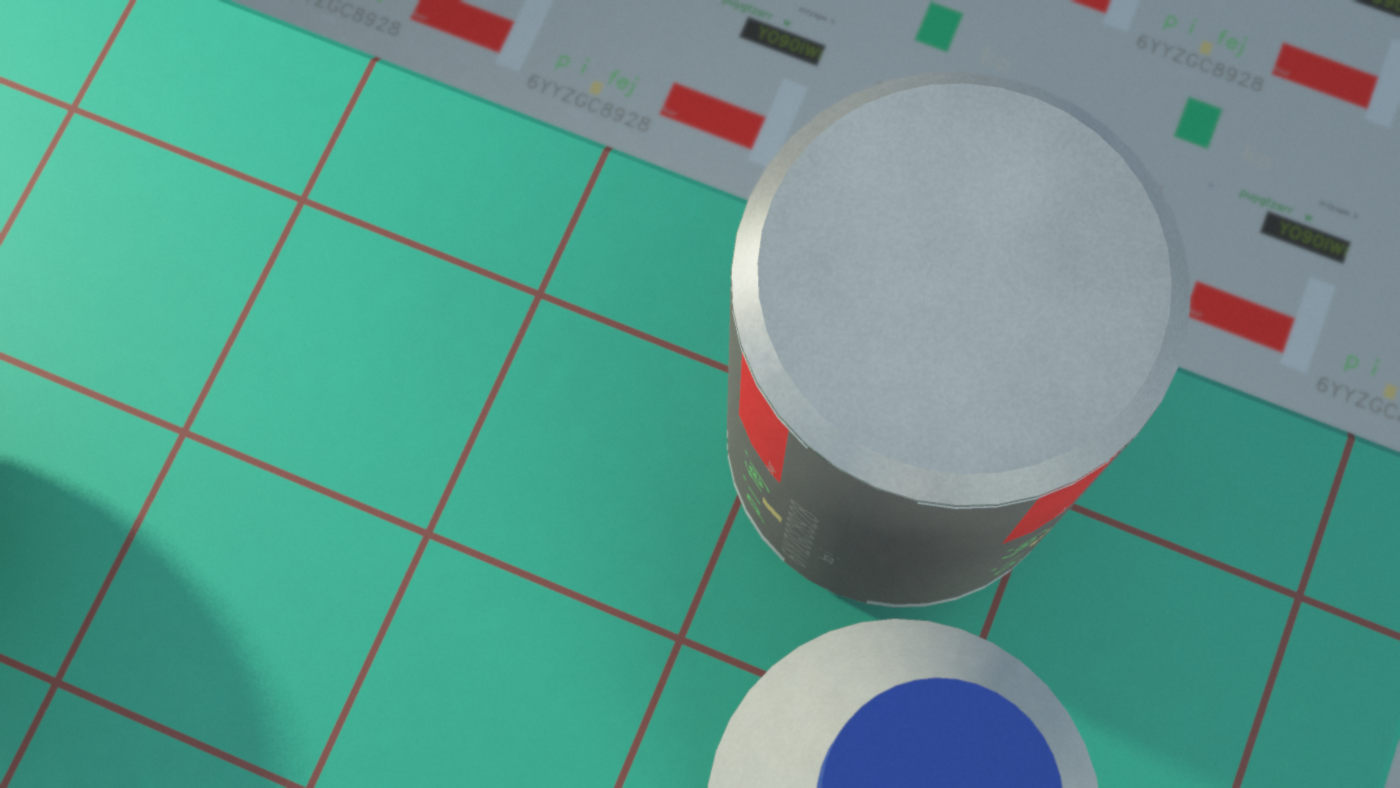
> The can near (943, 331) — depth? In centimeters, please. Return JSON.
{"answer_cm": 28.4}
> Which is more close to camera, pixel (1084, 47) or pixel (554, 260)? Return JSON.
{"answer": "pixel (554, 260)"}
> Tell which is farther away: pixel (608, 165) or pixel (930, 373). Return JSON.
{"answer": "pixel (608, 165)"}
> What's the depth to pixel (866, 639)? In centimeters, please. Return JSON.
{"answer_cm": 26.8}
